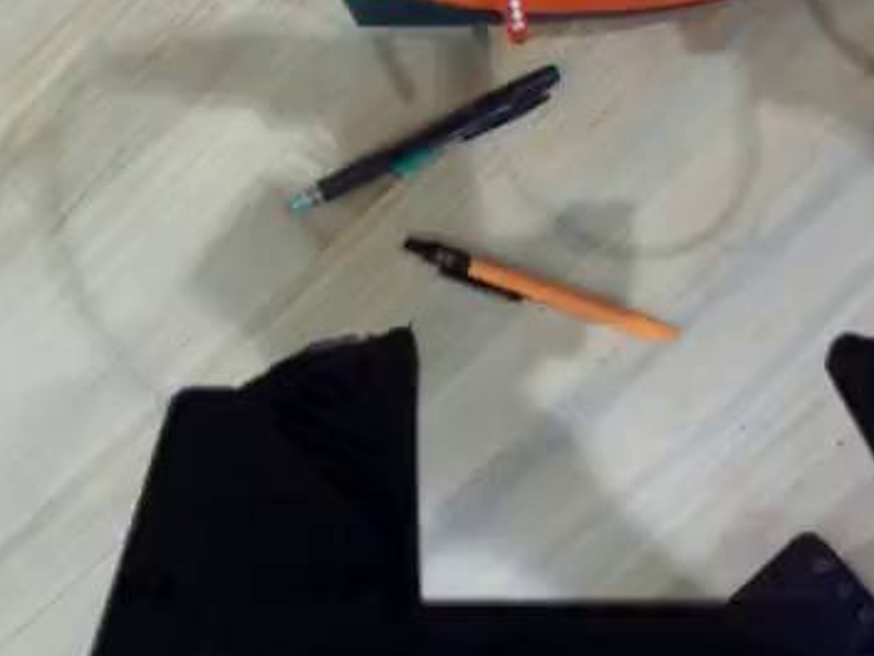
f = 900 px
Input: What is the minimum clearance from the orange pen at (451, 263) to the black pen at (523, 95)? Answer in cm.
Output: 3.1 cm.
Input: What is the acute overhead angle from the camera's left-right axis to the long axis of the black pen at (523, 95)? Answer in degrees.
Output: 26°.
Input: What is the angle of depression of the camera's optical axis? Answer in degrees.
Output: 77°.
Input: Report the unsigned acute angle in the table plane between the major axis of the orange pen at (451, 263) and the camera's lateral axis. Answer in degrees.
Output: 20°.
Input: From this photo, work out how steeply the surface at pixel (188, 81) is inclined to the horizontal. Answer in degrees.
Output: 0°.
